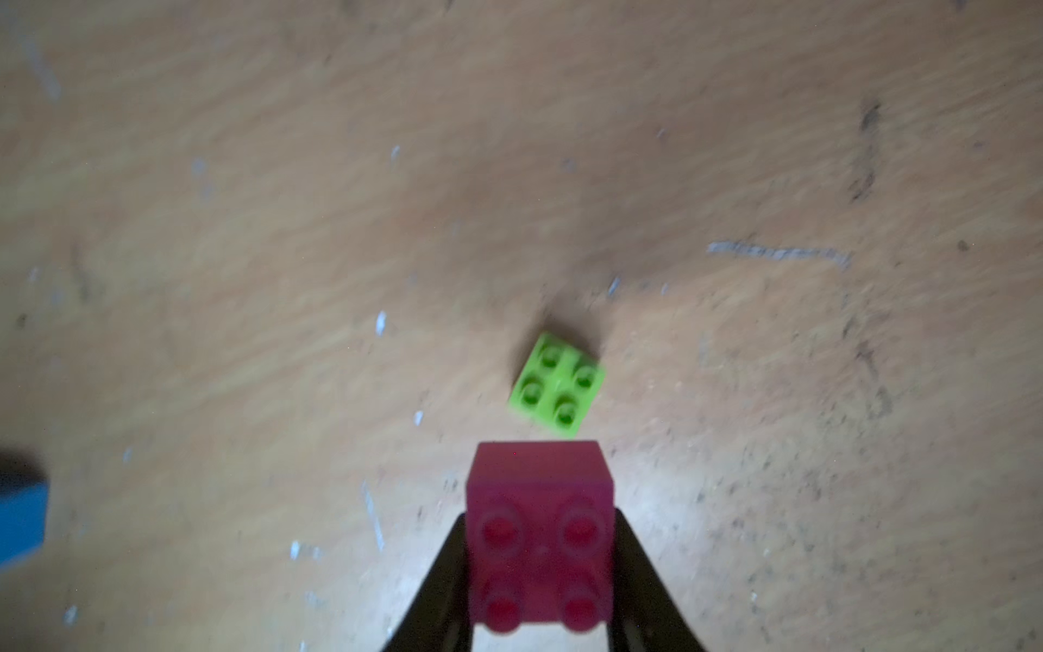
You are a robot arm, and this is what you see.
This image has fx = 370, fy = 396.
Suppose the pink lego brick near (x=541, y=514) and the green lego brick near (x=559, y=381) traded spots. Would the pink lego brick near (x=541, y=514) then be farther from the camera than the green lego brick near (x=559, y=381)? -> Yes
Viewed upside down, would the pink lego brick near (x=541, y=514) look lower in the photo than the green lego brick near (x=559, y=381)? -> No
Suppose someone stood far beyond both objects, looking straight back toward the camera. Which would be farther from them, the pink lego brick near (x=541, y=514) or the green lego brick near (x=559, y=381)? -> The pink lego brick
